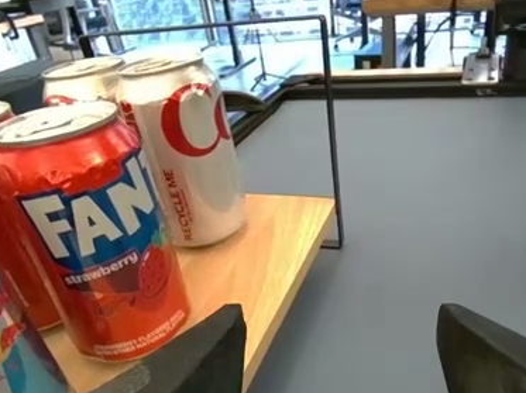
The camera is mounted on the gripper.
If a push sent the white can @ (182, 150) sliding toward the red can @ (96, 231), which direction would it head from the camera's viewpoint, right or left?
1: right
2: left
2

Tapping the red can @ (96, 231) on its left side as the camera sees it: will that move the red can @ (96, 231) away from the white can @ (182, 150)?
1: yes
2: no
2

